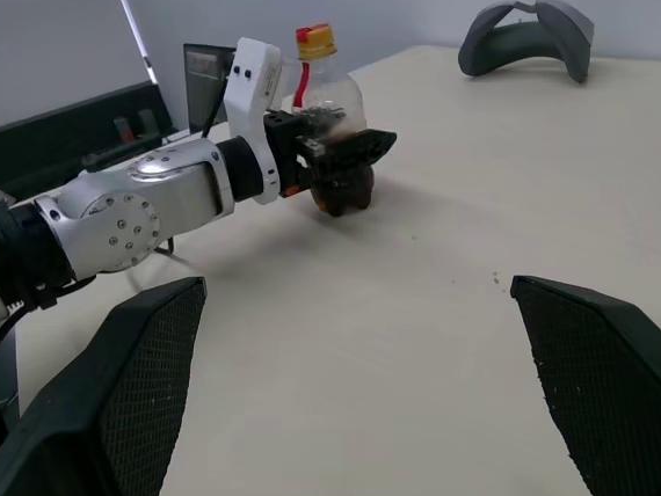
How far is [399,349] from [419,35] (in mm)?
767

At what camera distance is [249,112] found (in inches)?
12.14

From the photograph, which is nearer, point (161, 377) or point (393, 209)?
point (161, 377)

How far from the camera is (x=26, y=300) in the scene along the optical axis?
0.263m

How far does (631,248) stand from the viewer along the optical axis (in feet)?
1.013

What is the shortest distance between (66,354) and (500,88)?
1.927 feet

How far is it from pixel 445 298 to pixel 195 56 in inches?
34.06

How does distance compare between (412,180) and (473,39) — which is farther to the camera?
(473,39)

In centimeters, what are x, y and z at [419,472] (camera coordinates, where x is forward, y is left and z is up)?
(21.0, -4.1, -10.4)

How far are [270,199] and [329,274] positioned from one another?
0.242 ft

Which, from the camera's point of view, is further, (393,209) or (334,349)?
(393,209)

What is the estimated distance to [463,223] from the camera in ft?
1.219

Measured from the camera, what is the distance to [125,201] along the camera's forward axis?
282 millimetres

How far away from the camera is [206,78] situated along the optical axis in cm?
93.1

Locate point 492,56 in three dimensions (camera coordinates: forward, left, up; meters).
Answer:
(0.649, -0.231, 0.274)

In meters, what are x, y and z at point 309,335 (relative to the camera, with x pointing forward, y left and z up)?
(0.297, 0.014, -0.057)

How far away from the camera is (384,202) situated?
421 millimetres

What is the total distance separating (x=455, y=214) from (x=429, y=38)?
600 millimetres

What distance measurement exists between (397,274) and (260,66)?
172mm

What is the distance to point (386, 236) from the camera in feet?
1.228

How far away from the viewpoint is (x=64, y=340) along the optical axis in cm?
33.8

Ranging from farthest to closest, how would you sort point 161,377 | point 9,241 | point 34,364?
point 34,364 > point 9,241 > point 161,377

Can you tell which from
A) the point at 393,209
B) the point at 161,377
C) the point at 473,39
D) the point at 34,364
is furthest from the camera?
the point at 473,39
